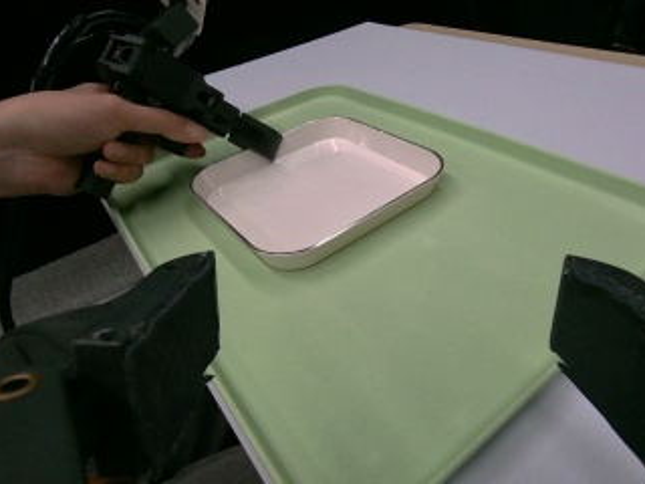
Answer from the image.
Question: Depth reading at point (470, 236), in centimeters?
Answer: Somewhere near 26.4 cm.

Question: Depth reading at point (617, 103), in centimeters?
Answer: Somewhere near 37.3 cm.

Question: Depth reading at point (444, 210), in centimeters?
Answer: Somewhere near 28.9 cm.

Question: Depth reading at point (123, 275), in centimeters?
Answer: Somewhere near 117.0 cm.

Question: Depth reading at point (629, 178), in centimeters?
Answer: Somewhere near 28.9 cm.

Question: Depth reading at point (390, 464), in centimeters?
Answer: Somewhere near 16.9 cm.

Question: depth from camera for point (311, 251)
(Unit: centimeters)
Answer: 26.0 cm, roughly.

